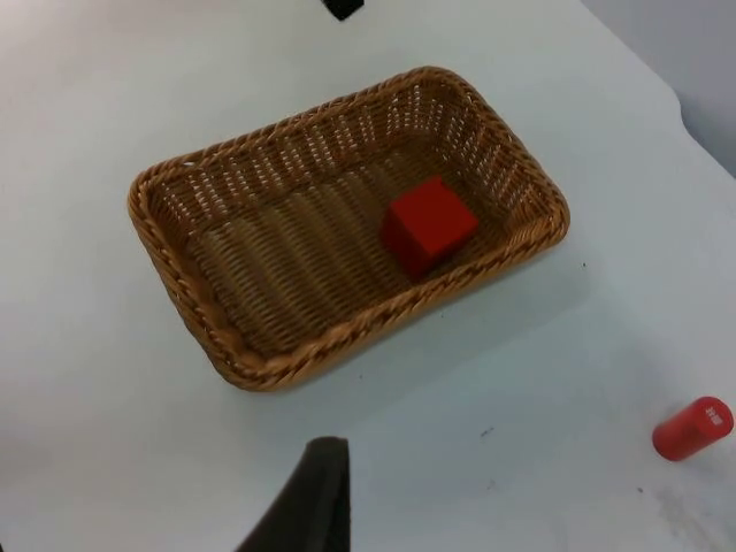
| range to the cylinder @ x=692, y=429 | 47.2 cm |
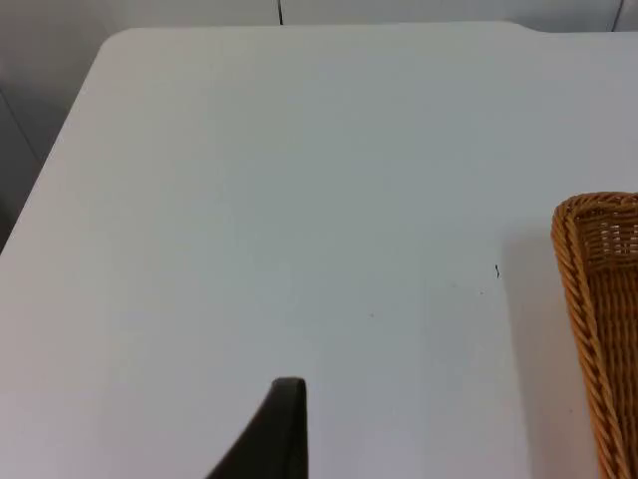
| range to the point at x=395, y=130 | 61.1 cm |
